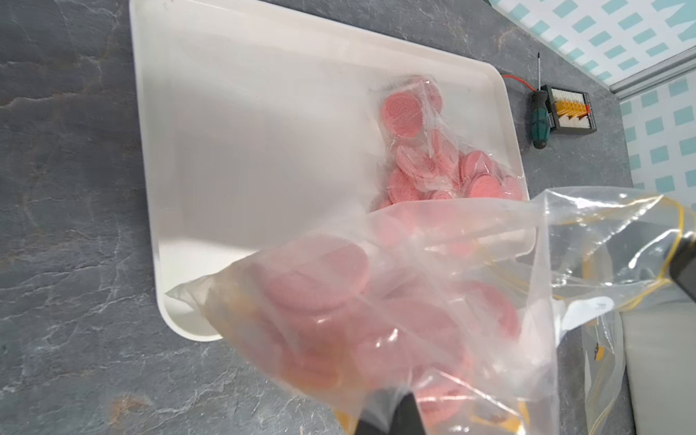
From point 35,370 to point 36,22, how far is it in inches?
7.33

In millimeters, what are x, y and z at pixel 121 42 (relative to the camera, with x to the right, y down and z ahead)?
(-147, -108, 247)

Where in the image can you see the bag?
[396,311]

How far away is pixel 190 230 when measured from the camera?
0.242m

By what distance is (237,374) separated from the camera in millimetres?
245

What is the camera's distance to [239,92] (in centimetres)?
27.6

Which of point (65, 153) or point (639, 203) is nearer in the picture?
point (639, 203)

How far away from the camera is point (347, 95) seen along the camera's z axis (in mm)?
327

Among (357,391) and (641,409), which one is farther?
(641,409)

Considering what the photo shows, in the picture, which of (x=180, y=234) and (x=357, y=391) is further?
(x=180, y=234)

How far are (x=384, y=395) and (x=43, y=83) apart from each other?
0.257 m

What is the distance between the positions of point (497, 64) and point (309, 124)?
12.84 inches

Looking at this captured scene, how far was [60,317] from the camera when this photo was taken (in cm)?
20.9

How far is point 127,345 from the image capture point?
22.0cm

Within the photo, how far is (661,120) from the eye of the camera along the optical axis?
65.3cm

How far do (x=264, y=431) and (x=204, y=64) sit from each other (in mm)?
246

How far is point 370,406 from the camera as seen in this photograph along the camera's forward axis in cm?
8.4

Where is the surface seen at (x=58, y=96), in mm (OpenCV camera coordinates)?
(-169, -67, 227)
